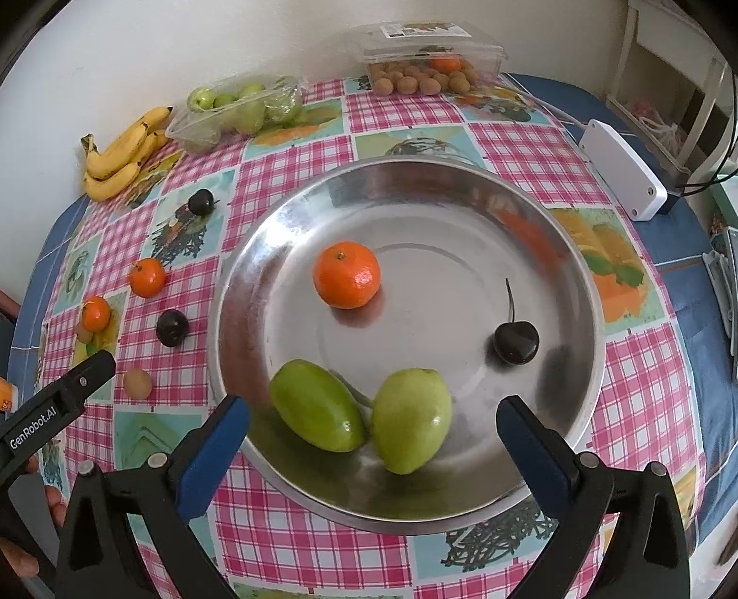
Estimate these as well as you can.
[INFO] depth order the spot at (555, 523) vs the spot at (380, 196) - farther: the spot at (380, 196)
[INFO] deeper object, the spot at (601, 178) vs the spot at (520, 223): the spot at (601, 178)
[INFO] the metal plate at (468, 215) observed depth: 0.202 meters
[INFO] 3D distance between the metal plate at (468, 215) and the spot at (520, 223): 0.040 meters
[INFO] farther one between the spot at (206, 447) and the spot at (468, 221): the spot at (468, 221)
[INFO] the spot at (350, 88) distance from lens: 0.339 meters
